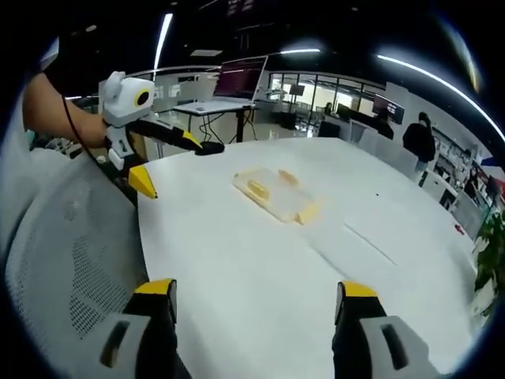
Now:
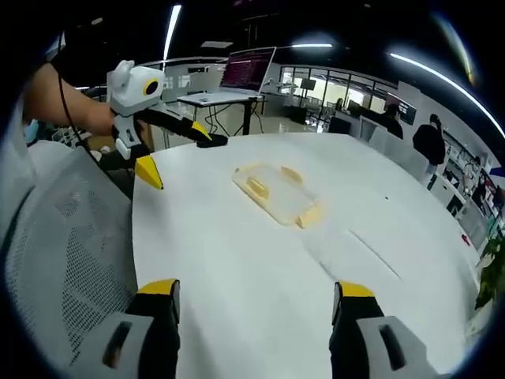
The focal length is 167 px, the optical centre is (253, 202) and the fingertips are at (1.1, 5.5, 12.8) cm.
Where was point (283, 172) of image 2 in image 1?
[281, 175]
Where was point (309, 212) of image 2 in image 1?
[307, 209]
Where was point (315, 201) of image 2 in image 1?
[312, 200]
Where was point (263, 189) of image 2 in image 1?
[264, 190]
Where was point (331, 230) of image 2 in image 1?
[328, 225]
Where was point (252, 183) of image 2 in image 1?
[252, 186]
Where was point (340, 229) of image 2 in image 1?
[337, 224]
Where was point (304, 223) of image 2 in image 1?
[302, 219]
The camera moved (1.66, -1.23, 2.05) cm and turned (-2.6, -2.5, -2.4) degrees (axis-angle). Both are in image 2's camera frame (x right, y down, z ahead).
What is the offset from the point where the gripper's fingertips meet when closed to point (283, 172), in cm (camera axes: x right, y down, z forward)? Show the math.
In image 1: (281, 175)
Lens distortion: small
Corrected for the turn = (281, 175) rotated by (2.6, 2.5, 2.4) degrees = (290, 168)
Disparity in x = 290 - 283 = 7 px, too small to triangulate
Depth ≈ 36.0 cm
Right of the camera ≈ 6.6 cm
Down from the camera ≈ -6.6 cm
Offset = (right, down, depth) - fingertips = (6.6, -6.6, 36.0) - (1.1, 5.5, 12.8) = (5.5, -12.1, 23.2) cm
Would the fingertips close on that exact spot? no
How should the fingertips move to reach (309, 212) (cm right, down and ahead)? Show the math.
In image 1: (307, 209)
Lens distortion: small
Corrected for the turn = (307, 209) rotated by (2.6, 2.5, 2.4) degrees = (315, 204)
Disparity in y = 204 - 212 = -8 px, too small to triangulate
Depth ≈ 28.2 cm
Right of the camera ≈ 9.8 cm
Down from the camera ≈ 1.7 cm
Offset = (right, down, depth) - fingertips = (9.8, 1.7, 28.2) - (1.1, 5.5, 12.8) = (8.7, -3.8, 15.4) cm
Would the fingertips close on that exact spot? no
